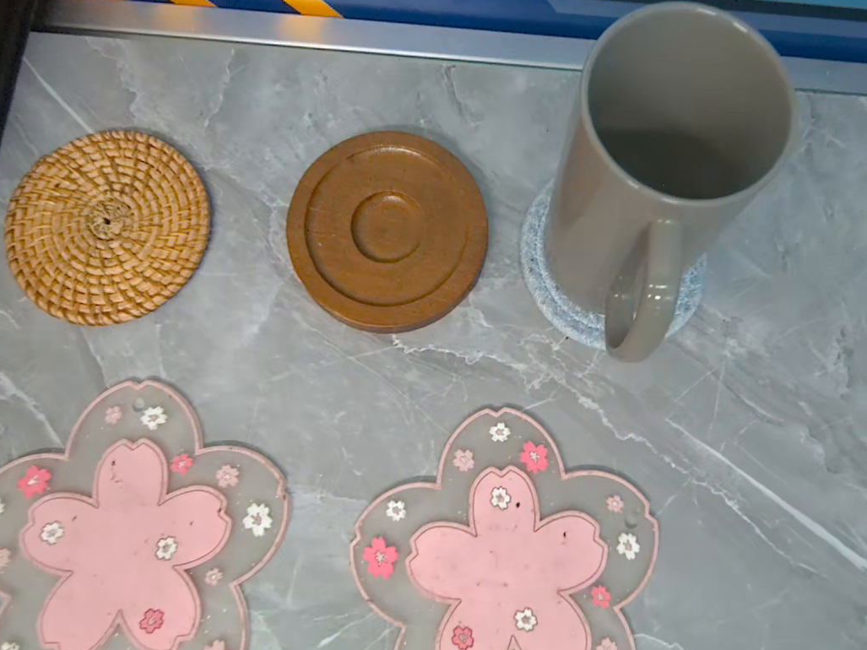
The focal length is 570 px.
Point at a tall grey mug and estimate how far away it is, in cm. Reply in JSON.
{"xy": [685, 104], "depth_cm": 24.9}
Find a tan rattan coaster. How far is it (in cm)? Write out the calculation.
Location: (111, 203)
Edge pixels: (66, 144), (149, 311)
Size in the image = √((149 − 66)² + (311 − 144)²) = 186 px
True size ≈ 10.7 cm
Distance from the camera = focal length × true size / size in the image = 570 × 10.7 / 186 = 32.8 cm
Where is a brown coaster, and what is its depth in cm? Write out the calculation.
Location: (387, 209)
Edge pixels: (317, 160), (458, 302)
Size in the image = √((458 − 317)² + (302 − 160)²) = 200 px
True size ≈ 11.0 cm
Distance from the camera = focal length × true size / size in the image = 570 × 11.0 / 200 = 31.4 cm
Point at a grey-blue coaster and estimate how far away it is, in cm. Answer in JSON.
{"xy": [572, 318], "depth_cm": 30.9}
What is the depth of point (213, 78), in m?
0.338
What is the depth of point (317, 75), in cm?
34.1
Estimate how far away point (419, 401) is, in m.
0.304
